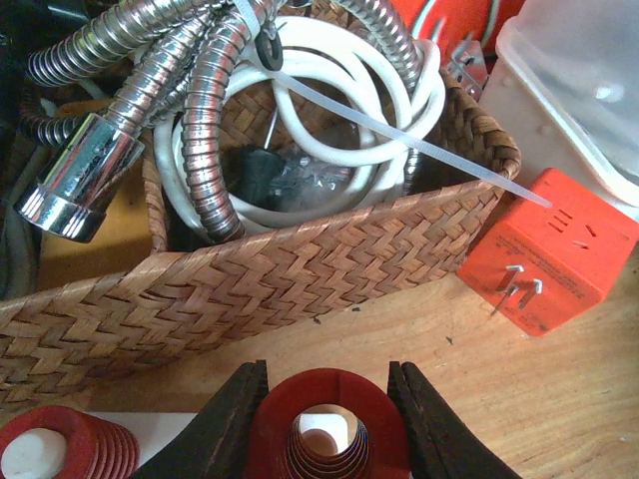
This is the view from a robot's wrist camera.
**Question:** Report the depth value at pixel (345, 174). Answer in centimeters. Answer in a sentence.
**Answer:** Pixel (345, 174) appears at a camera distance of 19.5 cm.

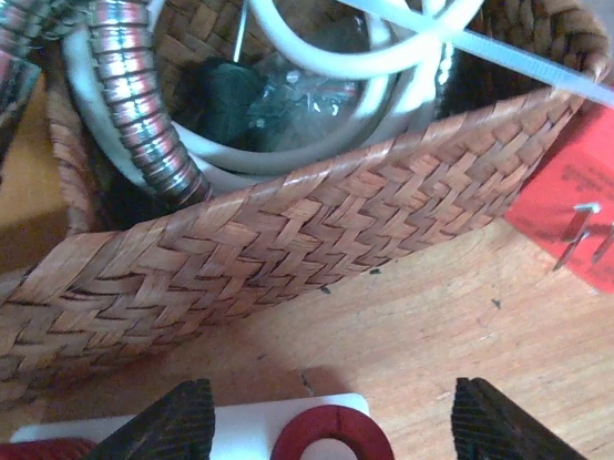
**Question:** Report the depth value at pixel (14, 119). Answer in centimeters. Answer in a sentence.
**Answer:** Pixel (14, 119) appears at a camera distance of 10.5 cm.

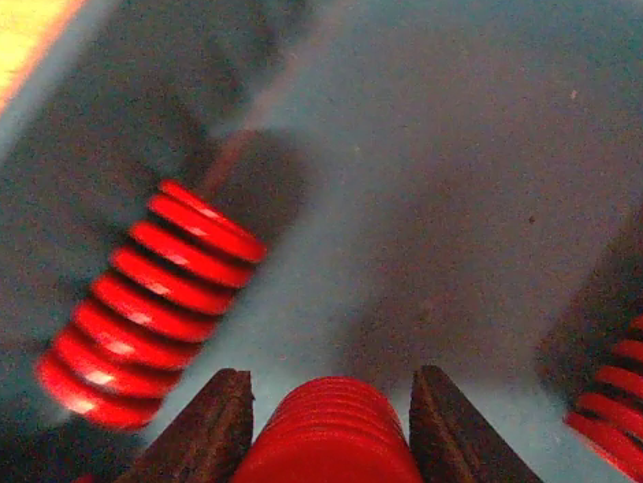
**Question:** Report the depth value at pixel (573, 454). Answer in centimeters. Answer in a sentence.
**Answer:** Pixel (573, 454) appears at a camera distance of 13.5 cm.

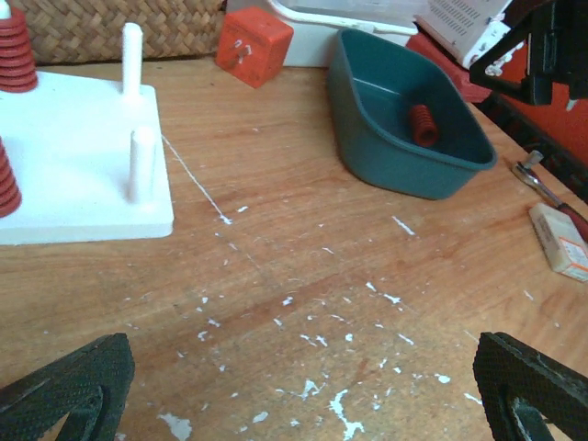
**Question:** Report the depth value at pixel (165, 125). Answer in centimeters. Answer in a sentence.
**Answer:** Pixel (165, 125) appears at a camera distance of 31.9 cm.

